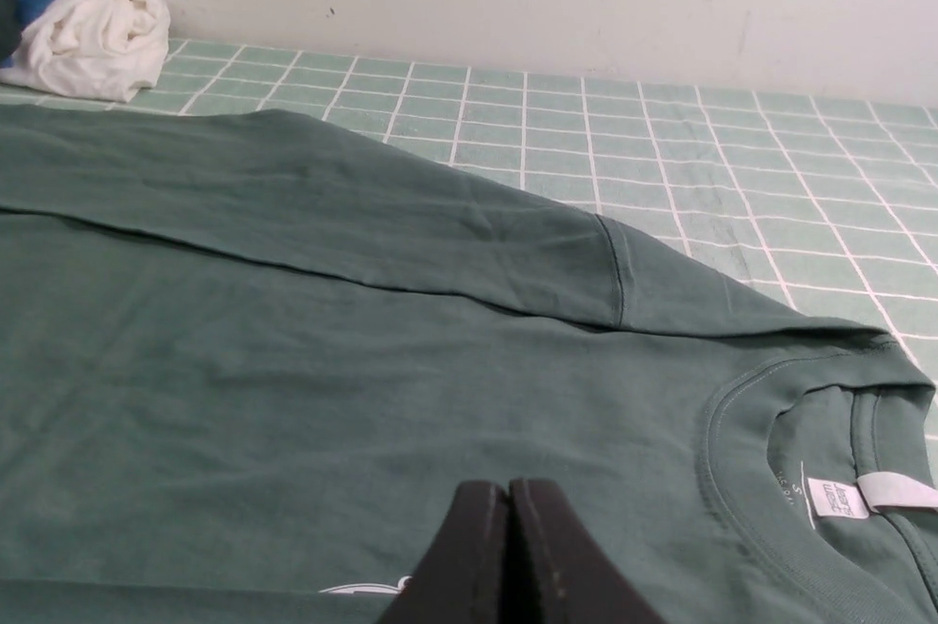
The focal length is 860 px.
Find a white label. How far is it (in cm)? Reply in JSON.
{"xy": [836, 496], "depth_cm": 33.9}
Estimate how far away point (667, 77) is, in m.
0.77
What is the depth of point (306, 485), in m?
0.33
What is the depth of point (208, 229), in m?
0.47
